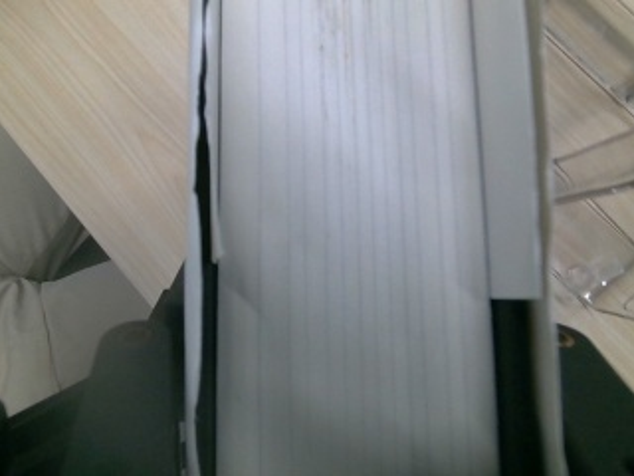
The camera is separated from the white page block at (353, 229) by 7 cm.
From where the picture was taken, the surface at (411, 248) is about 7 cm away.
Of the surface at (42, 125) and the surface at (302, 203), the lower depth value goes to the surface at (302, 203).
